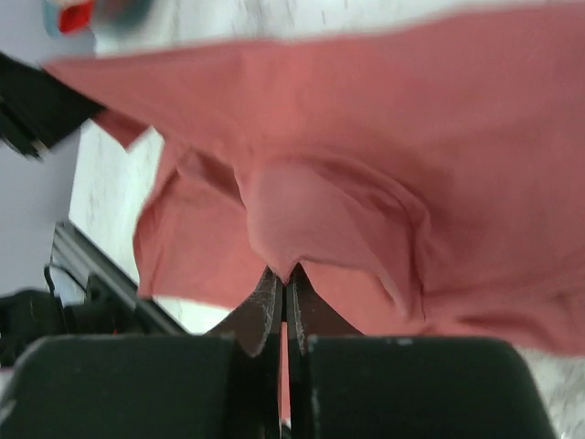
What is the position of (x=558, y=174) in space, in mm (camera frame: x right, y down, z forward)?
(150, -26, 197)

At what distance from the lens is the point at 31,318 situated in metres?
0.431

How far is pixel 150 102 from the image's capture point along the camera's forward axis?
315mm

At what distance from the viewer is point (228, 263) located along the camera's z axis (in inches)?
15.01

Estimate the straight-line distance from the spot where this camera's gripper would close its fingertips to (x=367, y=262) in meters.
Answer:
0.080

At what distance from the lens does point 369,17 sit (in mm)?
283

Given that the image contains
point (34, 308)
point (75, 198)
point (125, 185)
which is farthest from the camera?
point (75, 198)

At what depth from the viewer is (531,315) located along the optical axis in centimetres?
19.9

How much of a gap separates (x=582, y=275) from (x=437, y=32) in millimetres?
172

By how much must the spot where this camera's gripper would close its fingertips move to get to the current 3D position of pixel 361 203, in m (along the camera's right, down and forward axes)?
(0.050, -0.032, 0.095)

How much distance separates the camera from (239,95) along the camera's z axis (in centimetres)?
31.0

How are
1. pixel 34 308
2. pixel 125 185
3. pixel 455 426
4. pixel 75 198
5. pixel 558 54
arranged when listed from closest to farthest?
pixel 455 426 < pixel 558 54 < pixel 34 308 < pixel 125 185 < pixel 75 198

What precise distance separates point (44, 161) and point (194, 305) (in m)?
0.485

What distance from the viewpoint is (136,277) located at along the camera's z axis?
51.0cm

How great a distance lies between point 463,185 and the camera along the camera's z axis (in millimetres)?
223

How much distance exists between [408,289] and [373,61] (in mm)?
160

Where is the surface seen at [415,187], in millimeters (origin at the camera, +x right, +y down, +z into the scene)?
(85, -23, 242)

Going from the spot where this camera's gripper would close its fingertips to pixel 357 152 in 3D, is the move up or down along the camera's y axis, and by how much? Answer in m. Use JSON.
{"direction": "up", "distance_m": 0.071}

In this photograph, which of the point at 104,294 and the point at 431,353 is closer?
the point at 431,353

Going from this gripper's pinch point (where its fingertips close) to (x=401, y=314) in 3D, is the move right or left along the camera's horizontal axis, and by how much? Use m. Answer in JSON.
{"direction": "right", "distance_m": 0.073}

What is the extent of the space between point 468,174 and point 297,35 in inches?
8.22

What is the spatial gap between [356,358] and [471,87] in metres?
0.239

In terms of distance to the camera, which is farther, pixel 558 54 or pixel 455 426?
pixel 558 54

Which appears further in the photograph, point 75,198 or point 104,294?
point 75,198

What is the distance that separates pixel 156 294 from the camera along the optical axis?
466 millimetres

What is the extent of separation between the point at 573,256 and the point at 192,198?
36.1cm

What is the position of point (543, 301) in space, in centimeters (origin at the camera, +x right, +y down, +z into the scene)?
(14.1, 4.5, 19.7)
